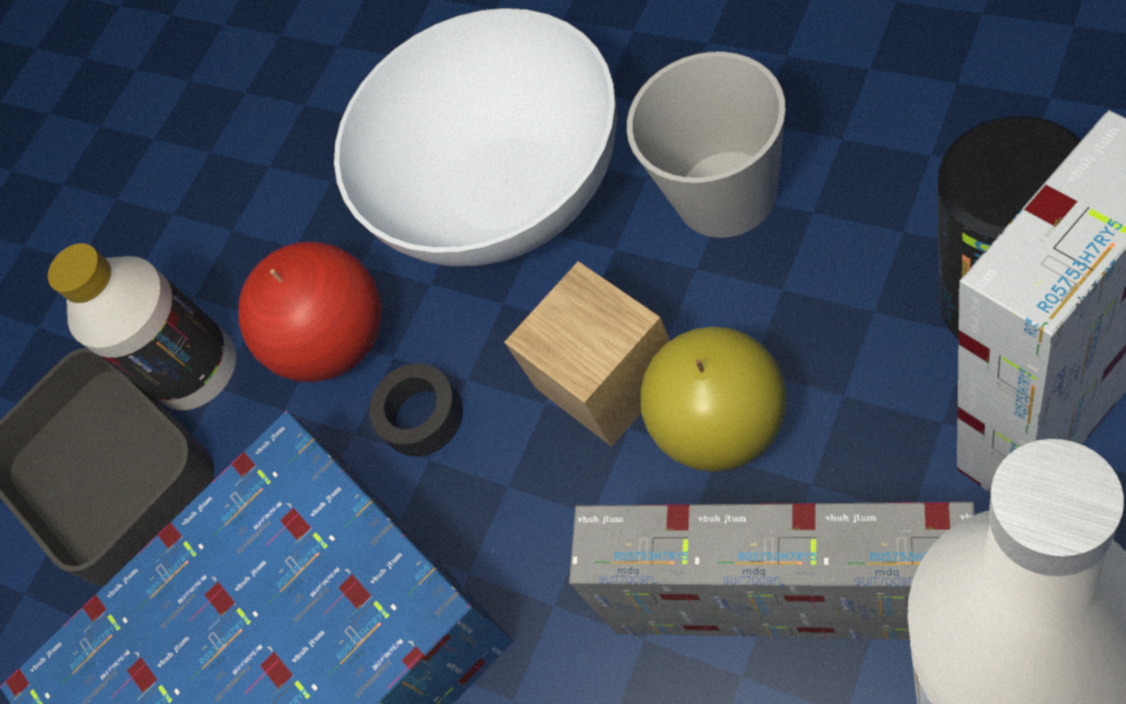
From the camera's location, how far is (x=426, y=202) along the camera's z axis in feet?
2.535

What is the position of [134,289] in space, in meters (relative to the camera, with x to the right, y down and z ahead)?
(-0.237, -0.034, 0.684)

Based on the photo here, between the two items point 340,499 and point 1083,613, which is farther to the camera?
point 340,499

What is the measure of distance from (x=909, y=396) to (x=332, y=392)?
13.03 inches

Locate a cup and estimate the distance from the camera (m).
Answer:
(712, 137), 0.725 m

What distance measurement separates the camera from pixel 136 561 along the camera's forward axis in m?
0.643

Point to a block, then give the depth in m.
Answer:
(589,351), 0.635 m

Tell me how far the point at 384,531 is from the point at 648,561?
144 mm

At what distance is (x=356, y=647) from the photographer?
588mm

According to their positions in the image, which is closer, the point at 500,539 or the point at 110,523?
the point at 500,539

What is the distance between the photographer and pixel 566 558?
65.2 centimetres

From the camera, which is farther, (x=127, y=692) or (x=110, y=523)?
(x=110, y=523)

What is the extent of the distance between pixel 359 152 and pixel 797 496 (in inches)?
13.21

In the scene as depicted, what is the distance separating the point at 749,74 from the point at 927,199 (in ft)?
0.399

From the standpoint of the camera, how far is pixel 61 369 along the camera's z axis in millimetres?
767

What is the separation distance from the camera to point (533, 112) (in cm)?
78.1

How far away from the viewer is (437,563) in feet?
2.106

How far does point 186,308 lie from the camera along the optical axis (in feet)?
2.363

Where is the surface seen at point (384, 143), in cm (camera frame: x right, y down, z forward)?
(-11.1, -13.0, 77.2)
